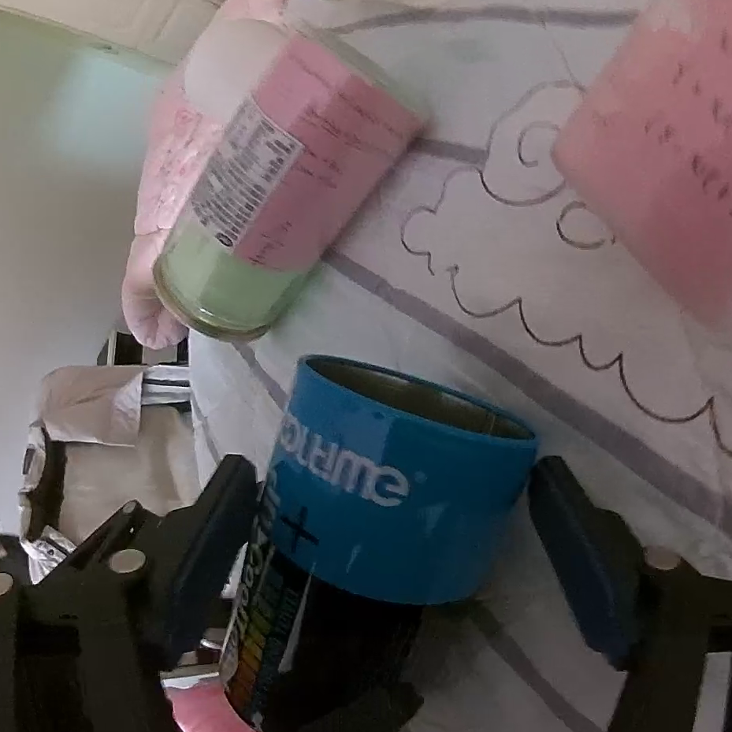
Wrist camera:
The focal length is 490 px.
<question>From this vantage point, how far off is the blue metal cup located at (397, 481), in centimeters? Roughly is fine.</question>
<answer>About 9cm.</answer>
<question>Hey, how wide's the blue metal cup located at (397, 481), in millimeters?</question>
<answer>About 55mm.</answer>
